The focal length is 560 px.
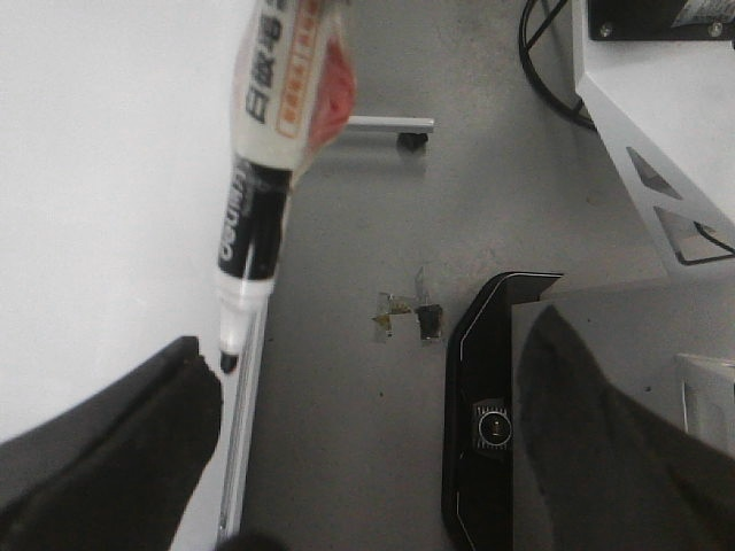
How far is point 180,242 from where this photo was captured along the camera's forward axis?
0.386 metres

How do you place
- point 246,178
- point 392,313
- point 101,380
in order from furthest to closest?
point 392,313, point 101,380, point 246,178

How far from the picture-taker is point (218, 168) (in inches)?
16.54

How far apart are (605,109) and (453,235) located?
0.736 meters

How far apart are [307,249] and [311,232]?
0.038 metres

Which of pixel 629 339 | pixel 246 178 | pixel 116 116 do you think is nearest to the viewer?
pixel 246 178

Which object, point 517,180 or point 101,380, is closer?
point 101,380

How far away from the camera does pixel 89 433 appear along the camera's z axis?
0.076 metres

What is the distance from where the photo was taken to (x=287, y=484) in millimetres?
1012

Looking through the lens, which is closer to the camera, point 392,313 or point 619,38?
point 619,38

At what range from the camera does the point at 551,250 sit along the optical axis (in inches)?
44.35

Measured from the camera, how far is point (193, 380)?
0.338 feet

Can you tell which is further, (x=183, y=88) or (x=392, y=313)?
(x=392, y=313)

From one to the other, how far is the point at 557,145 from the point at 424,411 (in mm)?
616

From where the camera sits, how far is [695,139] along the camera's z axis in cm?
39.2

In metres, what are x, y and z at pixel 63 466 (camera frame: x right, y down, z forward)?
(-0.037, 0.026, 0.068)

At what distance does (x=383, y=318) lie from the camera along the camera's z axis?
1096 mm

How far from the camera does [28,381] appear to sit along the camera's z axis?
300 millimetres

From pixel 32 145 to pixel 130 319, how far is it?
4.49 inches

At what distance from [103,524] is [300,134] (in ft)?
0.273

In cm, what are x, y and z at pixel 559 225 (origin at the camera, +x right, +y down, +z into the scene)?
(38.7, -4.9, 114.2)

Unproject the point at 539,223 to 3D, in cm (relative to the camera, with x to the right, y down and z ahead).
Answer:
(34.6, -5.4, 114.4)

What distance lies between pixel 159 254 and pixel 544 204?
934 millimetres
